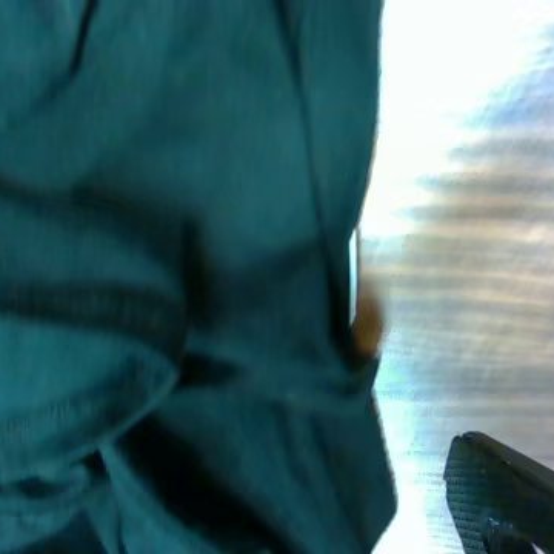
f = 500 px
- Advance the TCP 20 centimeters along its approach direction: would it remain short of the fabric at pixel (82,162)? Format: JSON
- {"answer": false}
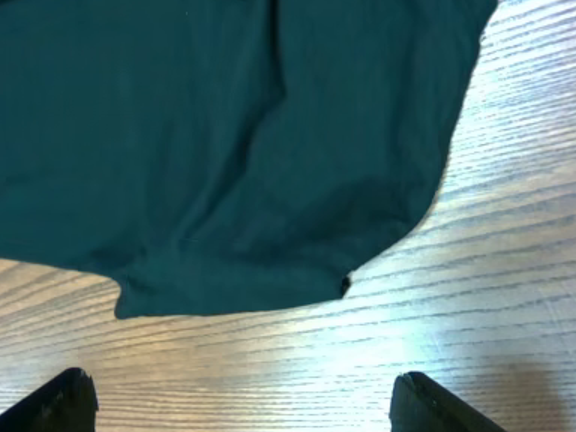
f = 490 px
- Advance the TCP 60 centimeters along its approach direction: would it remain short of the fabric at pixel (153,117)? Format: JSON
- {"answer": false}
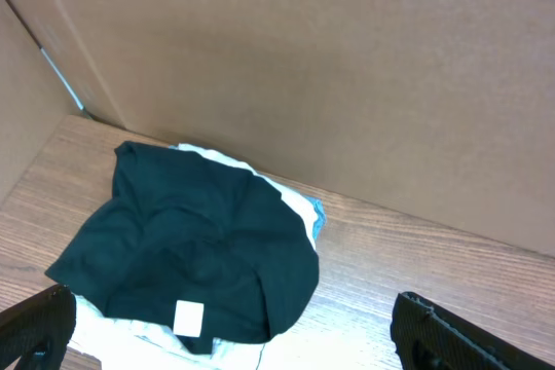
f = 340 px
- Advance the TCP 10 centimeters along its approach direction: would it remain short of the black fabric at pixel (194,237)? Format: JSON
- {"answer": true}
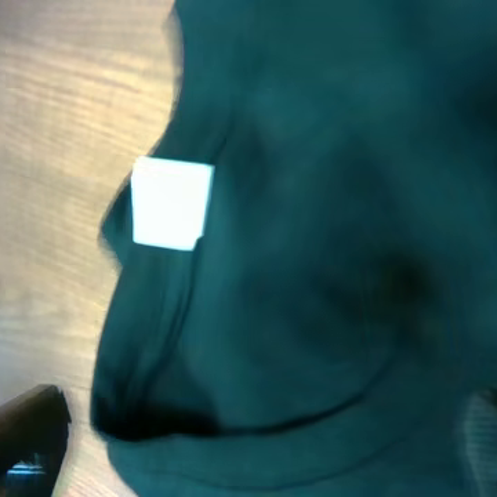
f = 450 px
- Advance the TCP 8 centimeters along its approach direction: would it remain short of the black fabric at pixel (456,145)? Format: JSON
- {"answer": true}
